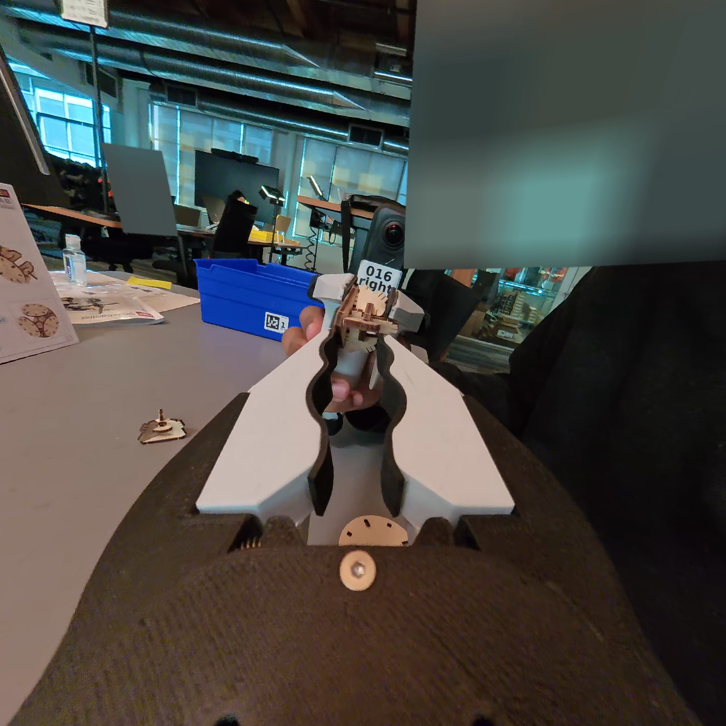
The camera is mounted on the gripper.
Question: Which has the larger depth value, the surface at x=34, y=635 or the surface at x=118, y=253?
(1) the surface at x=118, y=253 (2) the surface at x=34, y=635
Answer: (1)

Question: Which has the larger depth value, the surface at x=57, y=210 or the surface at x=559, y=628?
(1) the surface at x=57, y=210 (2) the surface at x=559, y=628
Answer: (1)

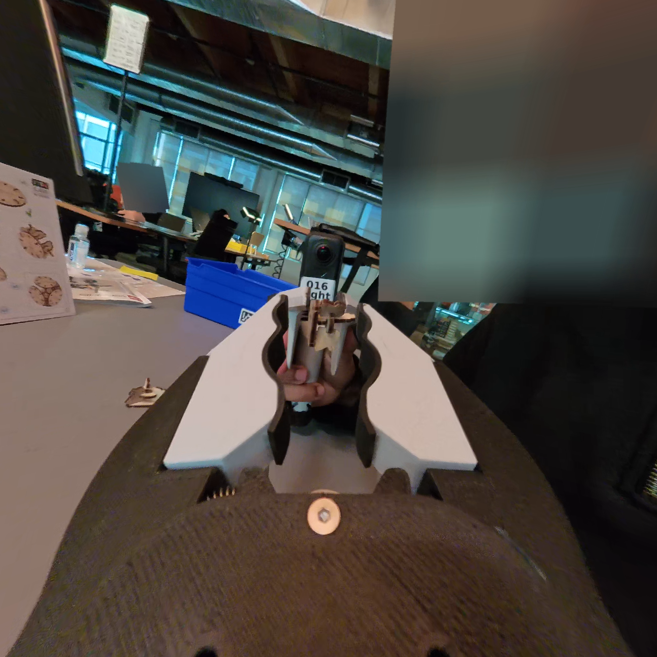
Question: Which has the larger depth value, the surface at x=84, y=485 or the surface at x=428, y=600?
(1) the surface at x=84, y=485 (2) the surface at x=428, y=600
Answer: (1)

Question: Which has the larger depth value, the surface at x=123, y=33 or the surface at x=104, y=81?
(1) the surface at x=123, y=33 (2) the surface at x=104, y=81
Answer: (2)

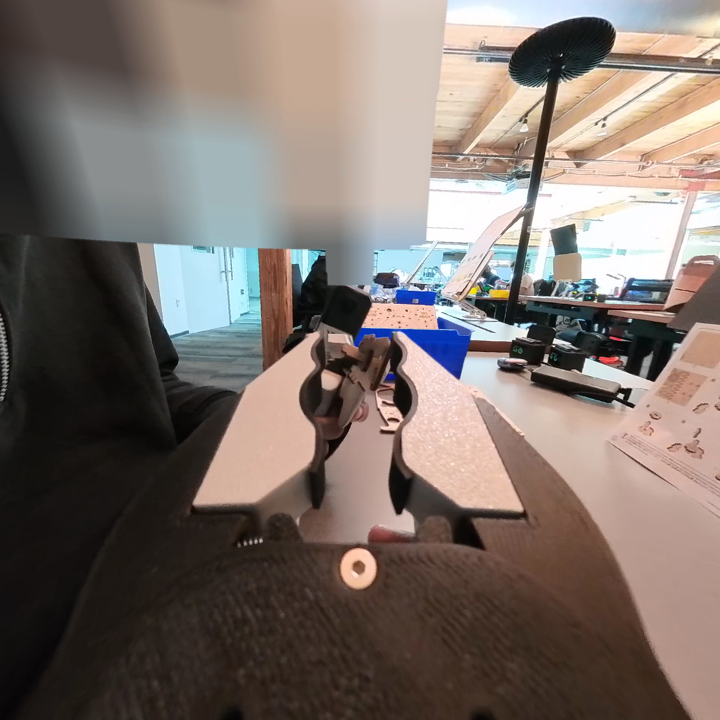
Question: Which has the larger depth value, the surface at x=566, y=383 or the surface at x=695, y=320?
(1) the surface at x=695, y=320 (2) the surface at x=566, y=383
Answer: (2)

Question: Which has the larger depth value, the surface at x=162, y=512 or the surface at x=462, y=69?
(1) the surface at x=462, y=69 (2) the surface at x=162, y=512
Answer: (1)

